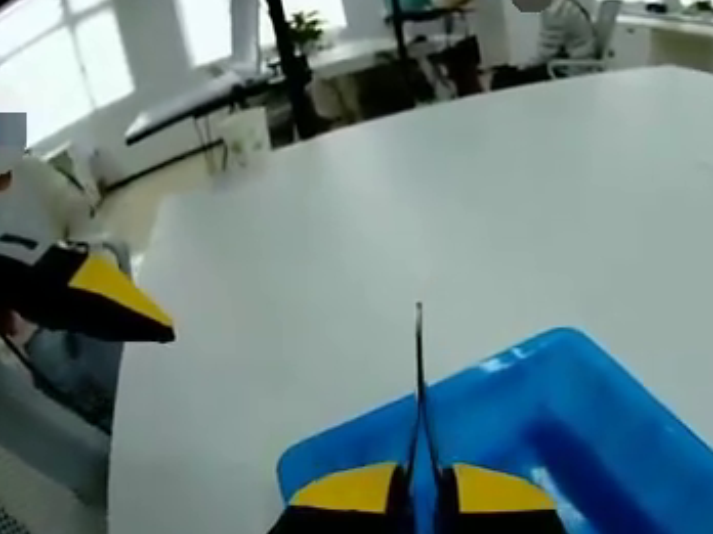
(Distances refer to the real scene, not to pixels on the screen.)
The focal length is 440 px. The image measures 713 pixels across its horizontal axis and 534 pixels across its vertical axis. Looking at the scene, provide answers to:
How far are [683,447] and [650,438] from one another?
0.015m

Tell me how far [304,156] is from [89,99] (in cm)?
390.7

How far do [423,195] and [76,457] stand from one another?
0.357 m

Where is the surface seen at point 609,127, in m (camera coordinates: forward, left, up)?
(0.472, -0.325, 0.184)

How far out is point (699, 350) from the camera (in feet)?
0.575

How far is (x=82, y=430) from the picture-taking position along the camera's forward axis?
214 millimetres

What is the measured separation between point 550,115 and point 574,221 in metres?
0.325

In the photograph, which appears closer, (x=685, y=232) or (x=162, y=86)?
(x=685, y=232)

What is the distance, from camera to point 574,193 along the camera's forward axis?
345mm

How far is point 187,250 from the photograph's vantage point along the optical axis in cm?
42.6

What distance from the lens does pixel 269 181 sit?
54.1 cm

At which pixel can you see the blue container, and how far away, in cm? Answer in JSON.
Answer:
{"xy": [681, 500], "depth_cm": 9.8}

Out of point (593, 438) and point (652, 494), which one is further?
point (593, 438)

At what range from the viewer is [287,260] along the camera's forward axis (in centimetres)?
35.9

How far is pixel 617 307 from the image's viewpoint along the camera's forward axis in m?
0.222

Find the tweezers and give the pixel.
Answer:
(418, 377)

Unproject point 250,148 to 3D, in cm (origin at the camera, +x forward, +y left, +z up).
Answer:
(56.1, 14.6, 15.9)

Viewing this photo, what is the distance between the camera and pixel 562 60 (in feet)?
5.927

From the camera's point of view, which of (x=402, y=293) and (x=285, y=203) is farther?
(x=285, y=203)
